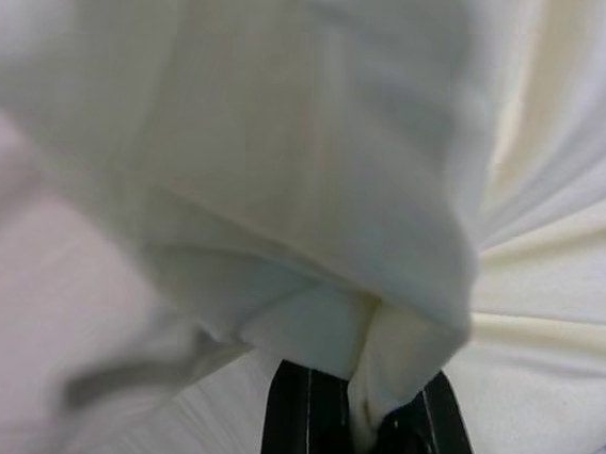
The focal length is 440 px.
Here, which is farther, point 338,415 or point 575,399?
point 575,399

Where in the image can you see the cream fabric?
(323, 232)

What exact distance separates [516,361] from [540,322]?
0.038 ft

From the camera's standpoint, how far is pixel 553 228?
9.9 centimetres

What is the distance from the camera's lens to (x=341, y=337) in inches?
2.80

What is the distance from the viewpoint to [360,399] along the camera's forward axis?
6.8cm

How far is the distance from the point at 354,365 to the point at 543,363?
0.202ft

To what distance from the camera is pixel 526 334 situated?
4.05 inches

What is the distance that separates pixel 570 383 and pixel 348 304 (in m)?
0.074

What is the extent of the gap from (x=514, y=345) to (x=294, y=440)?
0.066 meters

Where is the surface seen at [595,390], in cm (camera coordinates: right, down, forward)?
(7.5, 4.2, 10.7)

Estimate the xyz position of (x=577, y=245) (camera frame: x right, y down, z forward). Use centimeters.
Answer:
(6.6, 0.4, 10.0)

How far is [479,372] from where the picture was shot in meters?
0.099

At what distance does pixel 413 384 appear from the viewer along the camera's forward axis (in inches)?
2.75

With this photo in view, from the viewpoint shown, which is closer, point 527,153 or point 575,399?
point 527,153

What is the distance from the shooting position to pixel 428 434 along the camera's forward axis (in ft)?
0.223

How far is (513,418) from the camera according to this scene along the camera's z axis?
0.337ft

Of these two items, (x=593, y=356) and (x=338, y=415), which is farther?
(x=593, y=356)
